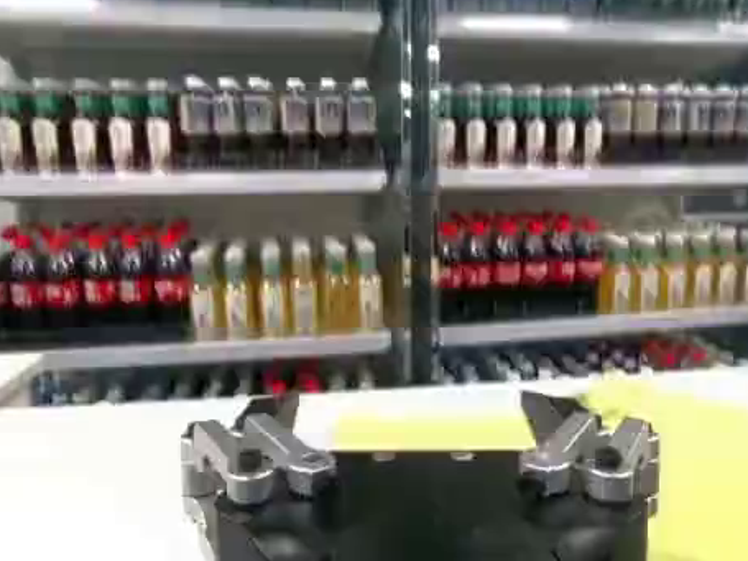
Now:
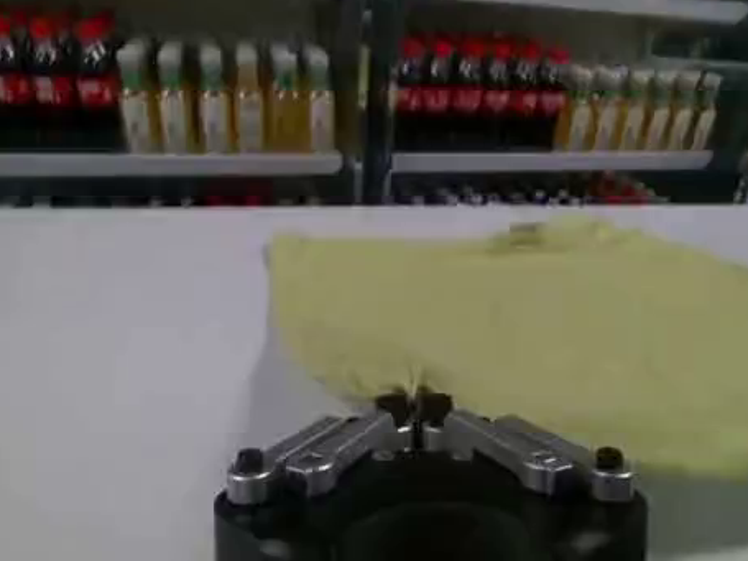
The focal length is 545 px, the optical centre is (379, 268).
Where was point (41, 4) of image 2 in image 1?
[132, 219]
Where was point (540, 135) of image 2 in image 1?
[583, 300]
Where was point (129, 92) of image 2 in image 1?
[198, 289]
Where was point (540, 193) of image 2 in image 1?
[592, 356]
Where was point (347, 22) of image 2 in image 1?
[390, 214]
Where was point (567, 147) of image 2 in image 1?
[613, 310]
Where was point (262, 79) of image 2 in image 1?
[315, 269]
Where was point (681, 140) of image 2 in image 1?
[731, 295]
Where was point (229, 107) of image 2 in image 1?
[286, 296]
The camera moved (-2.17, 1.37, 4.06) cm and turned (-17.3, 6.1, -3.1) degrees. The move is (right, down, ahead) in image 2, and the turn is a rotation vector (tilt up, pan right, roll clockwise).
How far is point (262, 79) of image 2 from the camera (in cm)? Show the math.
In image 1: (315, 269)
Lens distortion: small
Corrected for the turn = (315, 269) rotated by (17.3, -6.1, 3.1) degrees = (255, 92)
Disparity in y = 92 - 79 = 13 px
Pixels from centre = 92 - 268 = -176 px
Depth = (focal length × move down - pixels from centre × move ahead) / disparity = (545 × 1.37 - (-176) × 4.06) / 13 = (746.65 - (-714.56)) / 13 = 1461.21 / 13 = 112.4 cm
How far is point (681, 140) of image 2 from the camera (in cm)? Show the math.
In image 1: (731, 295)
Lens distortion: small
Corrected for the turn = (731, 295) rotated by (17.3, -6.1, 3.1) degrees = (664, 148)
Disparity in x = 664 - 681 = -17 px
Pixels from centre = 664 - 379 = 285 px
Depth = (focal length × move right - pixels from centre × move ahead) / disparity = (545 × (-2.17) - 285 × 4.06) / (-17) = (-1182.65 - 1157.1) / (-17) = -2339.75 / (-17) = 137.6 cm
